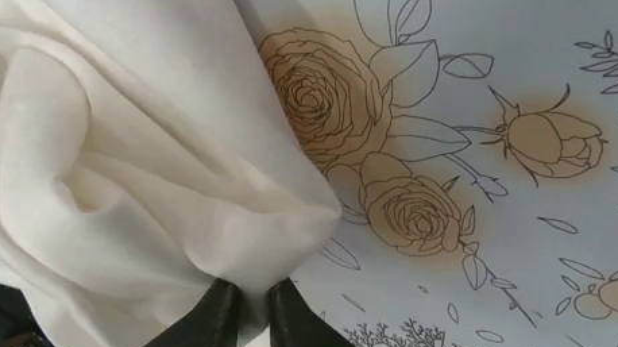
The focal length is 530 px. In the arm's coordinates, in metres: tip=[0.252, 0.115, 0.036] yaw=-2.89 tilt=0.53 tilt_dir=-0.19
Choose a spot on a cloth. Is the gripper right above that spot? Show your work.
Cloth: at (37, 41)
Where the gripper would land: (292, 226)
Error right in the image: about -0.069 m
Error up in the image: about 0.055 m
Image right, in the arm's axes = (cos(yaw), sin(yaw)) = (cos(-2.89), sin(-2.89)) = (-0.969, -0.249)
Image up, in the arm's axes = (-sin(yaw), cos(yaw)) = (0.249, -0.969)
Move = error right * image right + error up * image up = -0.069 * (-0.969, -0.249) + 0.055 * (0.249, -0.969) = (0.081, -0.036) m
Goal = tip + move = (0.252, 0.115) + (0.081, -0.036) = (0.333, 0.079) m
Length of the move = sqrt(0.081^2 + (-0.036)^2) = 0.089 m
Lined up (within 0.02 m)? 0.089 >= 0.02, so no
